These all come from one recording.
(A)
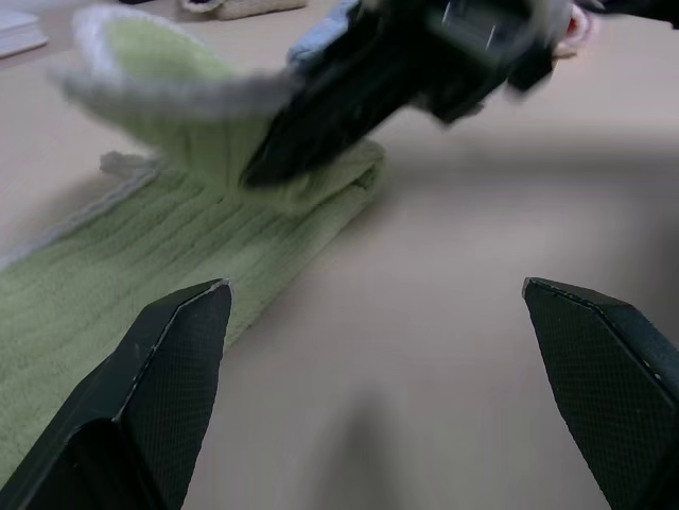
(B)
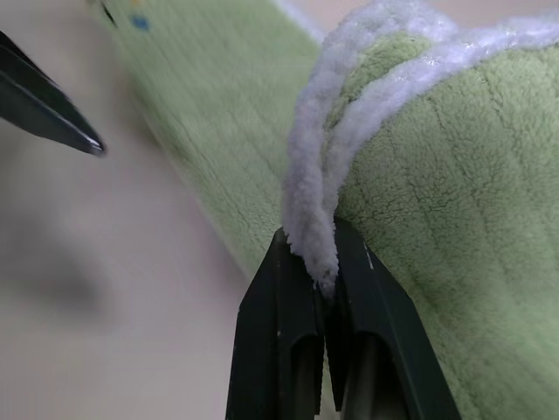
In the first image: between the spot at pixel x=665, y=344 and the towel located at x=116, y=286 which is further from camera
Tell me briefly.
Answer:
The towel located at x=116, y=286.
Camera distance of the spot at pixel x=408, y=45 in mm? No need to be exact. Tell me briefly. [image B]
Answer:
Estimated at 82mm.
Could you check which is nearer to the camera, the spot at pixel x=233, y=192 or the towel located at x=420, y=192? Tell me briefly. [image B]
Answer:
Looks like the towel located at x=420, y=192.
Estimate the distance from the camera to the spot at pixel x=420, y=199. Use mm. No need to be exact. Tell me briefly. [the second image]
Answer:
Around 84mm.
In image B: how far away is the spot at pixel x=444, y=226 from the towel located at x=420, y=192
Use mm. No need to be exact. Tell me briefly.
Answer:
approx 11mm
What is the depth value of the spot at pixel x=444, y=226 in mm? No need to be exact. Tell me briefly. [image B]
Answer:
It's roughly 85mm from the lens.
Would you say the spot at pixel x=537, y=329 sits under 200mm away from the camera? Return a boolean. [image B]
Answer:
true
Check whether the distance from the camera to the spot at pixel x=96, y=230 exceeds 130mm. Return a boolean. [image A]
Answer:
true
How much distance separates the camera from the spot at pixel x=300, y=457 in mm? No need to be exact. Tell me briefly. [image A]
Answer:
Maybe 121mm.
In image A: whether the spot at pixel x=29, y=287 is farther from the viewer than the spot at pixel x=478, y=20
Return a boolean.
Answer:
true
